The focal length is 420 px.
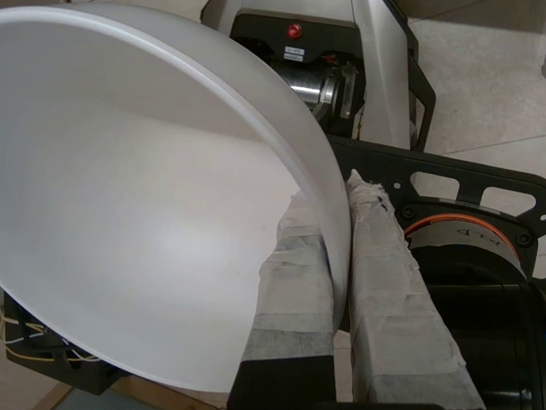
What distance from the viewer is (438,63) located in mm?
981

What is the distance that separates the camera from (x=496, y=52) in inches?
36.23

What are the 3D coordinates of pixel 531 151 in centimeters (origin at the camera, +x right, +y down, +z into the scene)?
(63.7, -13.3, 98.3)

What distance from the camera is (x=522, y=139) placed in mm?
980

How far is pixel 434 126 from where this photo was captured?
1052 millimetres

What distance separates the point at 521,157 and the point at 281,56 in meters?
0.643

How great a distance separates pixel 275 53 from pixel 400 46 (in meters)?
0.250

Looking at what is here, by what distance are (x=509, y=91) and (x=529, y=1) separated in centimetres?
18.8

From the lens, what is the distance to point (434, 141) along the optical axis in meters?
1.068

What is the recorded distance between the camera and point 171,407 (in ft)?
6.916

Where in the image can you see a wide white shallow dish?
[99, 195]

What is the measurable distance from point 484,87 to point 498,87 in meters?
0.031

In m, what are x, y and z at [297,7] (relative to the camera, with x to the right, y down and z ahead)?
(0.049, -0.386, 0.823)

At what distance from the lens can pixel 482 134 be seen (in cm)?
101.2

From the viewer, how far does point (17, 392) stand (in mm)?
2770
